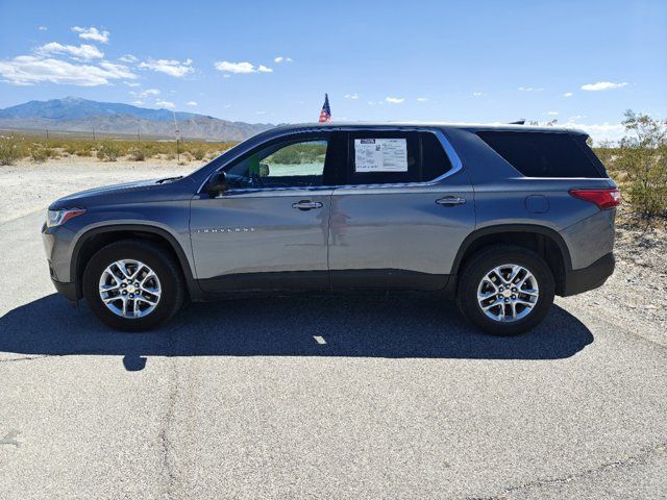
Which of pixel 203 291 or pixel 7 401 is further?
pixel 203 291

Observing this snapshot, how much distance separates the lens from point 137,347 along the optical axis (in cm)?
436

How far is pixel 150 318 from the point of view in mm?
4621

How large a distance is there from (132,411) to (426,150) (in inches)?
122

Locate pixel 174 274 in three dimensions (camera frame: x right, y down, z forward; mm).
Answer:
(-1386, 214, 4562)

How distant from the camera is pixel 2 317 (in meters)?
5.05

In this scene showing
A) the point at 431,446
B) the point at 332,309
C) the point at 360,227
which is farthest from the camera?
the point at 332,309

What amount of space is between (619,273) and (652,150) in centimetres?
462

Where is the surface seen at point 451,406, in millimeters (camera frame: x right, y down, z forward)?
(769, 1020, 3402)

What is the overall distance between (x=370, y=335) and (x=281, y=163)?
183 cm

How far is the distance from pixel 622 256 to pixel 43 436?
7.64 m

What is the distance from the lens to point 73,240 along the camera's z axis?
455 cm

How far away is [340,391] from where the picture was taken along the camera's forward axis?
3600 mm

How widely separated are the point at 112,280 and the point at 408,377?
2.71 metres

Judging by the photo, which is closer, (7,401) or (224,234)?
(7,401)

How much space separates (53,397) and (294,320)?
2129 mm

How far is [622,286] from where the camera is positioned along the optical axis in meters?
6.29

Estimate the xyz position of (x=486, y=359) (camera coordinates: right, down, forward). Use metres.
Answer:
(1.21, 0.87, 4.16)

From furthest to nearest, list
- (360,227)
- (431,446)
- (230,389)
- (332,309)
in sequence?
(332,309) → (360,227) → (230,389) → (431,446)

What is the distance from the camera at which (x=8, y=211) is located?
12023 mm

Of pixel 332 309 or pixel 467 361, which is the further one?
pixel 332 309

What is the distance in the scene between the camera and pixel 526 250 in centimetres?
454

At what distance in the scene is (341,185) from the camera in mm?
4500
